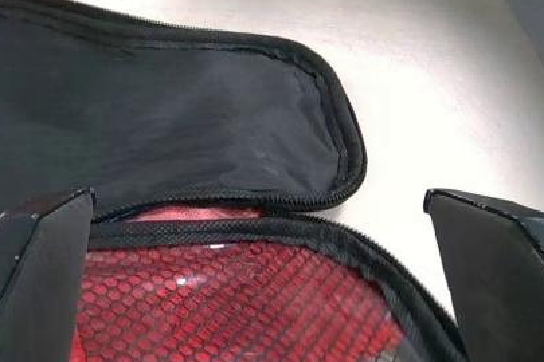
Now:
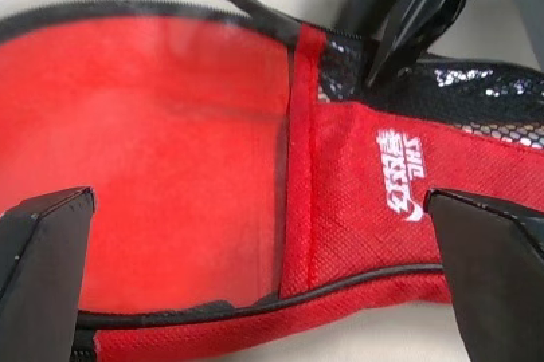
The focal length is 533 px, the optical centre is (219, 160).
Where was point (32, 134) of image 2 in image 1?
hidden
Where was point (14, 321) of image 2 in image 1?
on the gripper
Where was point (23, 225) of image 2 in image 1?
on the gripper
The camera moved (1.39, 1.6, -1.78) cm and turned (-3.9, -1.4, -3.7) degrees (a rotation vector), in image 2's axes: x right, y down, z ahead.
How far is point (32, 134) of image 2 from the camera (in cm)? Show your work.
Same point in image 1: hidden, so can't triangulate
Depth ≈ 18.1 cm
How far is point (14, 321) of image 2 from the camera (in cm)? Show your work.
Same point in image 1: it moves with the camera, so can't triangulate
Depth ≈ 6.4 cm
